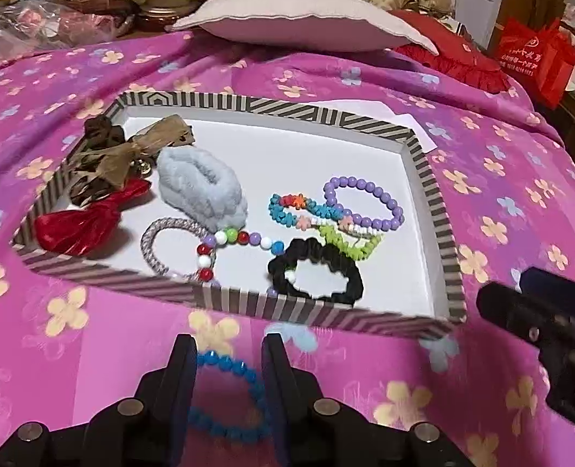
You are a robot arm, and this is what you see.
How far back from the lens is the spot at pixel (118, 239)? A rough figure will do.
Approx. 9 in.
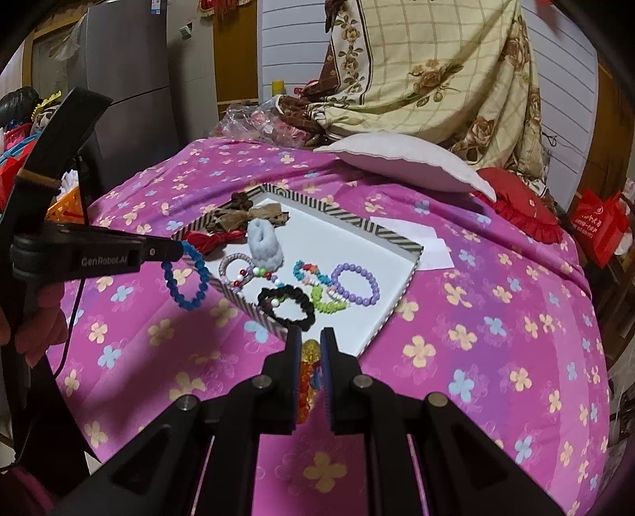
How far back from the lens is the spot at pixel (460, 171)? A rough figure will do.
Approx. 17 in.
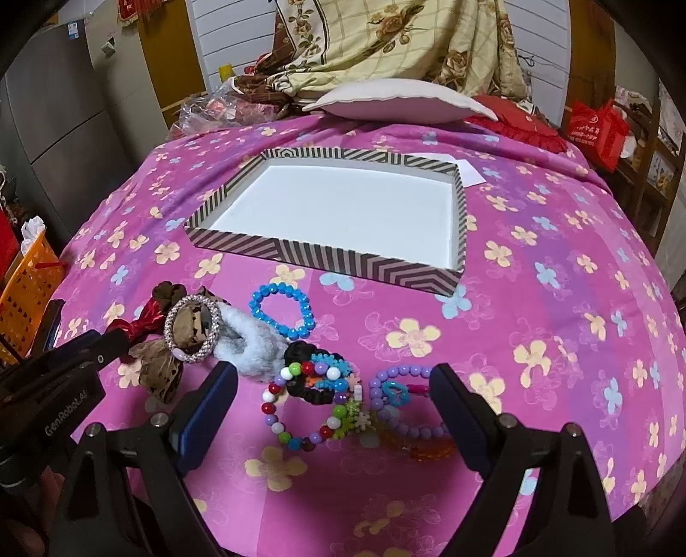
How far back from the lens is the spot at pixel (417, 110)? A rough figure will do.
Approx. 18 in.
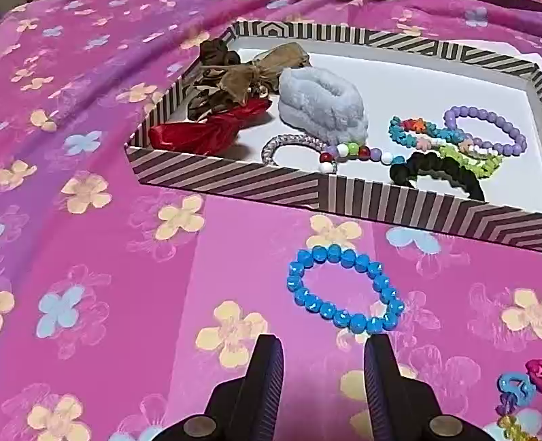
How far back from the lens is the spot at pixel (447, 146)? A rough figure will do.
Approx. 12 in.
